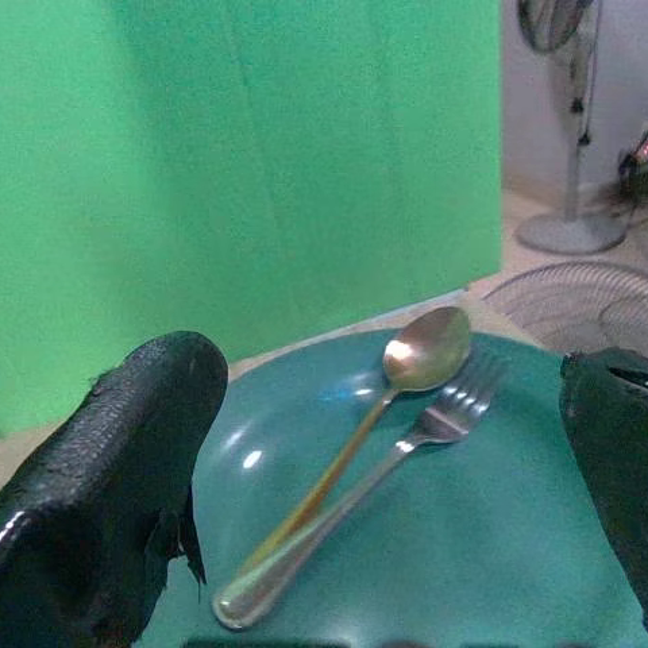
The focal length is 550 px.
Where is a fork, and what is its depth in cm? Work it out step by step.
Location: (448, 419)
Edge pixels: (222, 624), (504, 365)
Apparent size = √((504 − 222)² + (624 − 365)²) = 383 px
True size ≈ 18.2 cm
Distance = focal length × true size ÷ apparent size = 550 × 18.2 ÷ 383 = 26.1 cm
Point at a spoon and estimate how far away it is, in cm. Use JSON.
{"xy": [427, 351], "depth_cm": 30.2}
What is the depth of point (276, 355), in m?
0.386
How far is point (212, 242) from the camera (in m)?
0.340
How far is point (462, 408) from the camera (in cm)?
28.8
